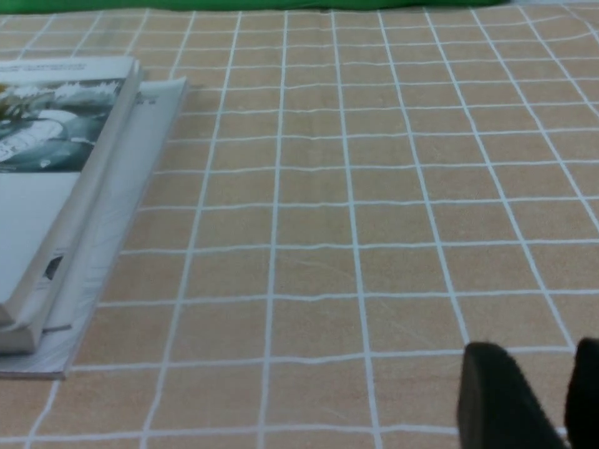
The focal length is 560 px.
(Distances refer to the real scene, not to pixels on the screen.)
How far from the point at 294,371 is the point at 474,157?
22.6 centimetres

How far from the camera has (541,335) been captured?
0.928 ft

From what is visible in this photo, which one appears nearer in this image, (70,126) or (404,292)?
(404,292)

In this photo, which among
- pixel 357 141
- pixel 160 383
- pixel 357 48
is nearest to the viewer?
pixel 160 383

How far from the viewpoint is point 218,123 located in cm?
46.6

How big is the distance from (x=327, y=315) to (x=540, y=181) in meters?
0.192

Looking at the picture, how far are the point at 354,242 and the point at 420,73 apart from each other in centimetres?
24.4

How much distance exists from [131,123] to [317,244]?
204mm

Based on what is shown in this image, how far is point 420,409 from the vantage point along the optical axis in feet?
0.830

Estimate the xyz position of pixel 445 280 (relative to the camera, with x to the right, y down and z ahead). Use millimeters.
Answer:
(83, 32, 317)

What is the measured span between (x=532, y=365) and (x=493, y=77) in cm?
32.2

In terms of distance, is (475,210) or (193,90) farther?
(193,90)

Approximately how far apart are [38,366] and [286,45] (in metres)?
0.411

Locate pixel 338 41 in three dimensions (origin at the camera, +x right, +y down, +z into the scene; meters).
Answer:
(0.040, -0.189, 0.586)

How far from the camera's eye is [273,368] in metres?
0.275

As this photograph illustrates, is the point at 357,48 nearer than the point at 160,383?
No

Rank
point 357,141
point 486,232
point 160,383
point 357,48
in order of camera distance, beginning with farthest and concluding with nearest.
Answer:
point 357,48 → point 357,141 → point 486,232 → point 160,383

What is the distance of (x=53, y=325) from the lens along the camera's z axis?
0.298m

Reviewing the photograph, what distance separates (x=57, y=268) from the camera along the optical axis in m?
0.298

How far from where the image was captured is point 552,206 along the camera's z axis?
0.365 metres

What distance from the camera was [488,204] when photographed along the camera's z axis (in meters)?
0.369

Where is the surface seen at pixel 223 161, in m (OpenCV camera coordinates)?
(-0.056, -0.047, 0.423)

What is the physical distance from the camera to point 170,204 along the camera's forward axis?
38.3 cm
